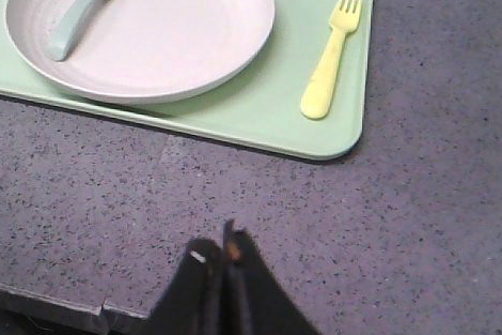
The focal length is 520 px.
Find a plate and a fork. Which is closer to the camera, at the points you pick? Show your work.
Plate: pixel (189, 19), depth ≈ 47.3 cm
Fork: pixel (315, 103), depth ≈ 40.9 cm
Comparison: 40.9 < 47.3
Closer: fork
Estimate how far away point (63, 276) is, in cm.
32.5
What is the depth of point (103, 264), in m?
0.331
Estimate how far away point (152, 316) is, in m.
0.081
